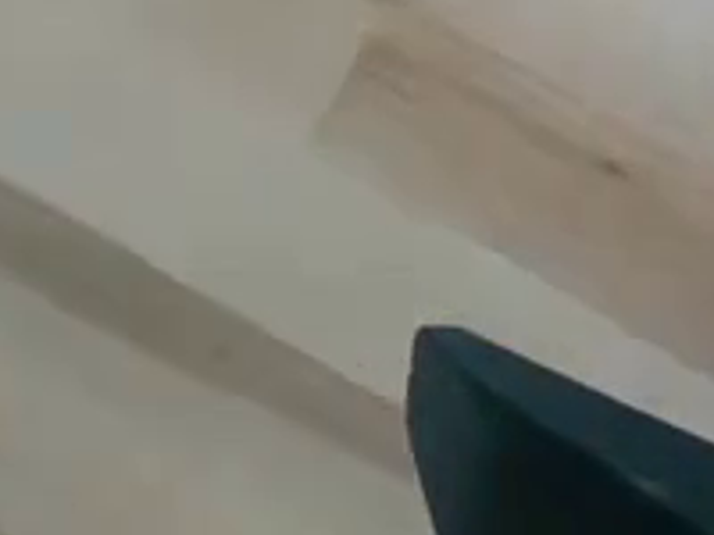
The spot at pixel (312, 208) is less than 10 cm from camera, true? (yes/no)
No
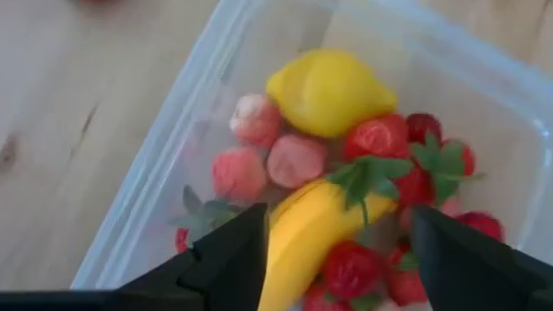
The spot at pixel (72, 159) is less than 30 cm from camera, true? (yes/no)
Yes
